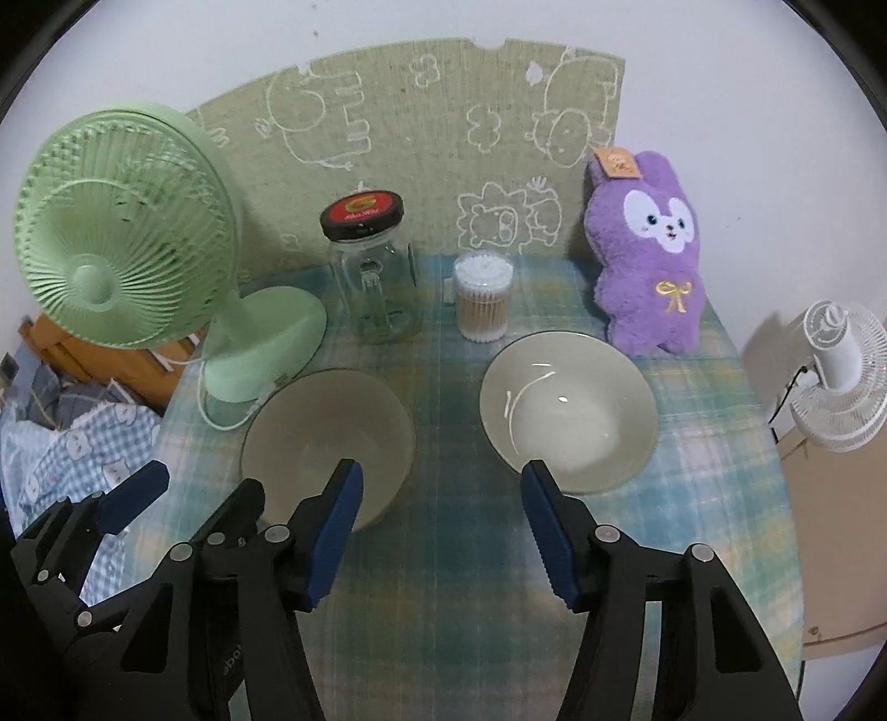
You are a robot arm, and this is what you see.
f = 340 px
After mirroring the image top-to-bottom, is the purple plush rabbit on the right or left side?
[A] right
[B] left
=> A
If the purple plush rabbit slid steadily leftward across the picture while the black lid stayed put, would their side-to-side gap shrink at first?
[A] no
[B] yes
=> B
